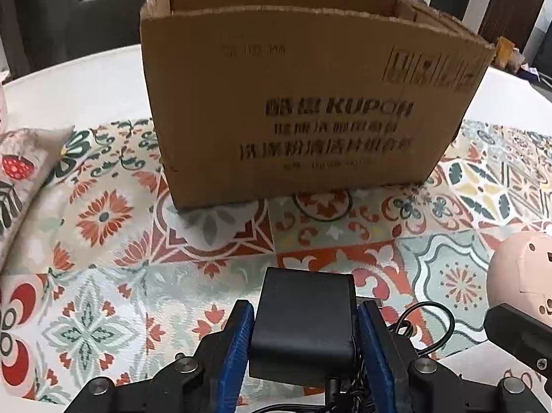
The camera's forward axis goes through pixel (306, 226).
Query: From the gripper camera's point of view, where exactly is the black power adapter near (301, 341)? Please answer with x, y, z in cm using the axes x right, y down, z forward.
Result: [-0.1, 4.0, 10.7]
